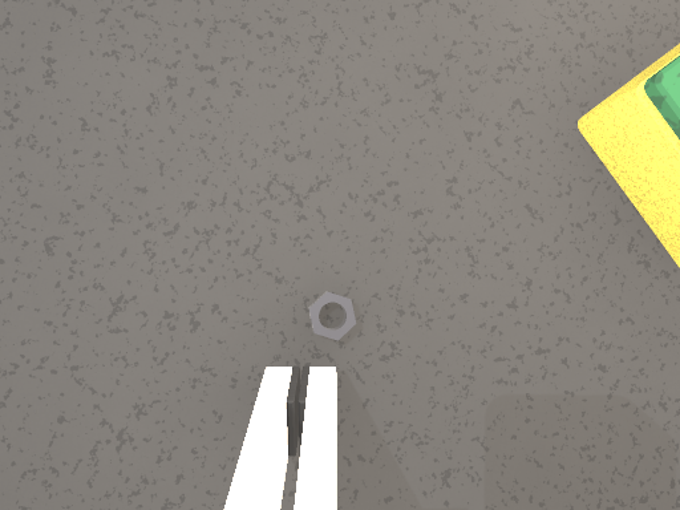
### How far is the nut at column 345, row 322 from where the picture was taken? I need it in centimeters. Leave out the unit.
15.0

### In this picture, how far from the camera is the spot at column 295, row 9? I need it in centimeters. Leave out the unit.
16.2

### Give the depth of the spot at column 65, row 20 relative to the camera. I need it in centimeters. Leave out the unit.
15.4

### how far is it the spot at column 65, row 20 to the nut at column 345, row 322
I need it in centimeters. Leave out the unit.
12.5

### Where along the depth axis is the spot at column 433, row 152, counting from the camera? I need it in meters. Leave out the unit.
0.164

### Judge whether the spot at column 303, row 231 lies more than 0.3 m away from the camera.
No.

